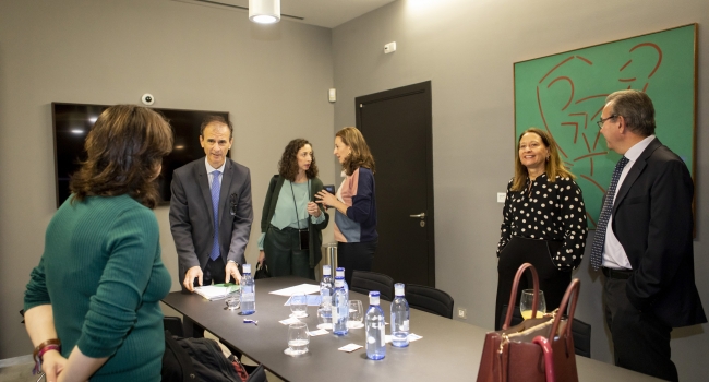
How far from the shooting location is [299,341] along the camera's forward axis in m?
1.92

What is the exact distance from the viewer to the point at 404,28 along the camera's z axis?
4.89 meters

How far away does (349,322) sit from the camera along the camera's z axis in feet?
7.34

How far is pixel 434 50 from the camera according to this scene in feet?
15.0

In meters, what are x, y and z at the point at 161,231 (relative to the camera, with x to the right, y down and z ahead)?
(-1.85, 0.39, 4.79)

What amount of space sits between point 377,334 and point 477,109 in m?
2.82

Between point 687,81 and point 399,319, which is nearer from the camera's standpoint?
point 399,319

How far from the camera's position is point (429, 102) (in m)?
4.64

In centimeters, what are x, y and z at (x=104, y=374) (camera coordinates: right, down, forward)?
(-65, 48, 130)

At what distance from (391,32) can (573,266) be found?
3.11m

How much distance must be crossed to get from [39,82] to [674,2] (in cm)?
471

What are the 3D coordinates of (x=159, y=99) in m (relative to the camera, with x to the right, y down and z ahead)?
(-1.87, -0.87, 4.78)

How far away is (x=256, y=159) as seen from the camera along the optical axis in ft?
17.7

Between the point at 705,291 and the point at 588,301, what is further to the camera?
the point at 588,301

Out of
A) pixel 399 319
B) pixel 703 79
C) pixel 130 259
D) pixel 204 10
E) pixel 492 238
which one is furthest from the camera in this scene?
pixel 204 10

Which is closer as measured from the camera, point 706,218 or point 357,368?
point 357,368

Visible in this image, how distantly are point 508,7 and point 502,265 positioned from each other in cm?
207

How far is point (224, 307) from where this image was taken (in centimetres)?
258

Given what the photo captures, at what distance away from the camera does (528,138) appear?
3.11 m

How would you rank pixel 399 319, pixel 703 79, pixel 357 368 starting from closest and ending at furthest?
pixel 357 368, pixel 399 319, pixel 703 79

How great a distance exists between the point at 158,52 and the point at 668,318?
4.56 metres

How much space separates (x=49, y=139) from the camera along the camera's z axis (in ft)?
13.9

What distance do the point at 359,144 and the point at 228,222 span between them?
1.14 meters
